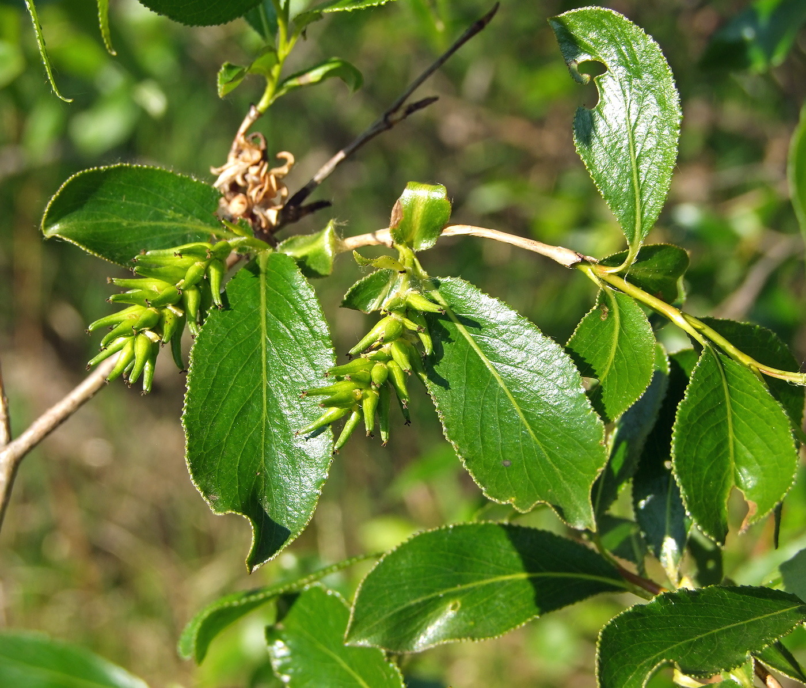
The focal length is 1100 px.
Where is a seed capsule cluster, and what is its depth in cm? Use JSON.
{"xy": [378, 371], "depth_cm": 14.5}
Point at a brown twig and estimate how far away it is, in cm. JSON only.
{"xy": [479, 232], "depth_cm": 15.6}
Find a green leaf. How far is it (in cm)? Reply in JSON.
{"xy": [260, 403], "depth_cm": 14.9}
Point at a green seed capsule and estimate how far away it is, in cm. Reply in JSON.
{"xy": [384, 413], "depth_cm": 14.7}
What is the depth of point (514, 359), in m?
0.150
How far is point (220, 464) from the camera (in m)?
0.146
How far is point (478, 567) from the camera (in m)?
0.169
